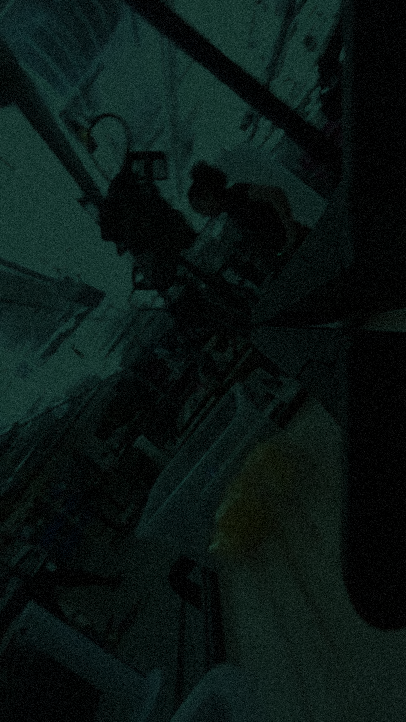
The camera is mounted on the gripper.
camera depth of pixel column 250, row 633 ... 0.42 m
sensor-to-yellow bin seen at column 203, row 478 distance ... 0.50 m
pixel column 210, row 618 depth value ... 0.48 m
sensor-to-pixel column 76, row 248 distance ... 4.53 m
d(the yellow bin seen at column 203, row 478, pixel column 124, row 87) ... 3.94 m
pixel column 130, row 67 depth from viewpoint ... 3.18 m
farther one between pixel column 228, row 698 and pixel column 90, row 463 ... Pixel column 90, row 463
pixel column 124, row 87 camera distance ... 3.32 m
